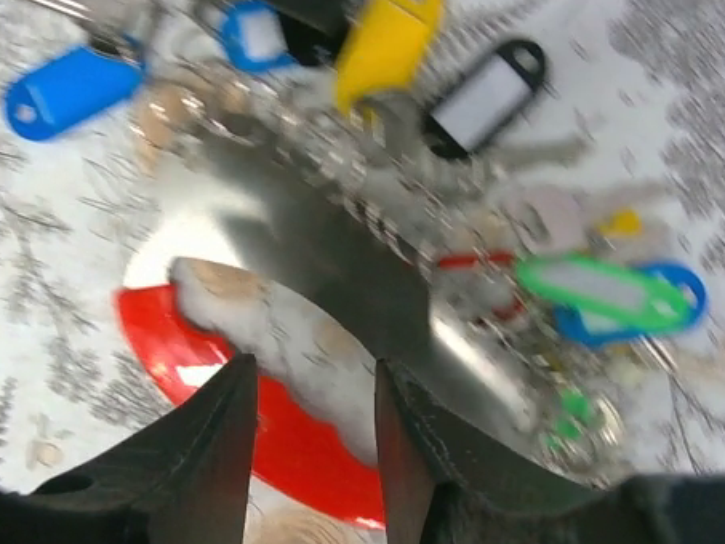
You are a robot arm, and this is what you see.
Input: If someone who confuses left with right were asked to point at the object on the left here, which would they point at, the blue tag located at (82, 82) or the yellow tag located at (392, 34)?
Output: the yellow tag
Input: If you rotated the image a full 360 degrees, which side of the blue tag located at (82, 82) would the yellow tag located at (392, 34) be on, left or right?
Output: right
